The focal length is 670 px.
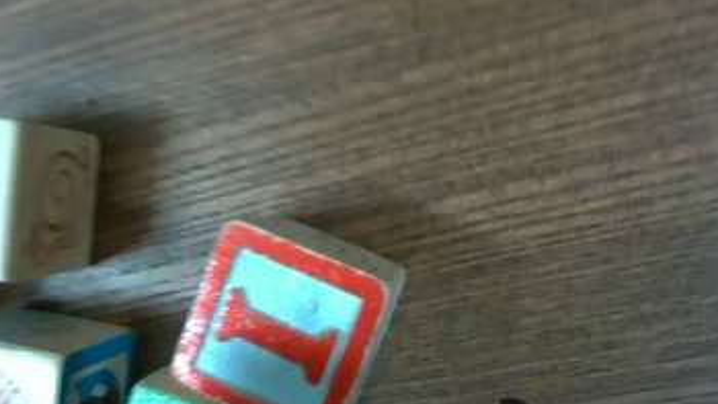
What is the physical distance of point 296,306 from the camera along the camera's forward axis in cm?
10.9

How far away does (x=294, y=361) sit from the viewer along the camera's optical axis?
0.357 ft

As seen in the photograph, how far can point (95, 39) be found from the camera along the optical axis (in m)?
0.150

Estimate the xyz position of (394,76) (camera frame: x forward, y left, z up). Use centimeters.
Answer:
(13.9, -0.7, 2.6)

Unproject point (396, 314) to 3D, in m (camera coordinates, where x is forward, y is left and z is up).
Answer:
(0.138, -0.007, -0.023)

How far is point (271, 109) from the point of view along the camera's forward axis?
5.63 inches

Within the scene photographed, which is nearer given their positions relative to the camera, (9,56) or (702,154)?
(702,154)

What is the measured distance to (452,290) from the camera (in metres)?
0.137

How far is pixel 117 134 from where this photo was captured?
0.487 ft

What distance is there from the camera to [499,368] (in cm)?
13.5

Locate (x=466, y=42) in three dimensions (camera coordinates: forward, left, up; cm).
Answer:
(13.7, -2.2, 3.3)

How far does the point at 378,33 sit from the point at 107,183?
0.228 feet

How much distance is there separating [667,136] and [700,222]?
0.057ft

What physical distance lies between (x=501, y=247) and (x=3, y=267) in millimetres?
96

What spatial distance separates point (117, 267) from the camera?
148 millimetres

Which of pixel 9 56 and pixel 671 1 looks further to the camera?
pixel 9 56

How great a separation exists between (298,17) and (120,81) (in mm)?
44

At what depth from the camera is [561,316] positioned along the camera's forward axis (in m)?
0.133

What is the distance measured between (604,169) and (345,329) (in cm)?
6.2

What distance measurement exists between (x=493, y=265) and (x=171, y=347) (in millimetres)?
72
